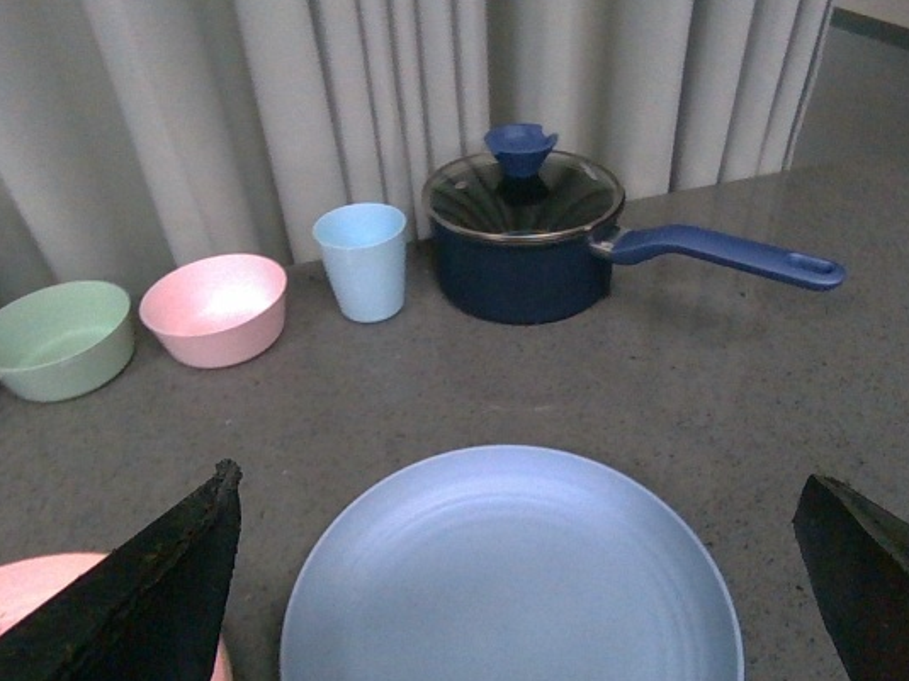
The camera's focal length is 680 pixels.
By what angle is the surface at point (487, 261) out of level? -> About 87°.
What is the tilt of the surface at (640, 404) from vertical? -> About 90°.
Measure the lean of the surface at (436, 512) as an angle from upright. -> About 68°.
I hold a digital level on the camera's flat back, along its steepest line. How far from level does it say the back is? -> About 52°.
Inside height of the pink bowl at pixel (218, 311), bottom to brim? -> About 0.042 metres.
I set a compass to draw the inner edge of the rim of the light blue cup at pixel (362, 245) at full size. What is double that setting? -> About 0.075 metres.
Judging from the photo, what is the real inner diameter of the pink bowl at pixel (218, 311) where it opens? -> About 0.110 metres.
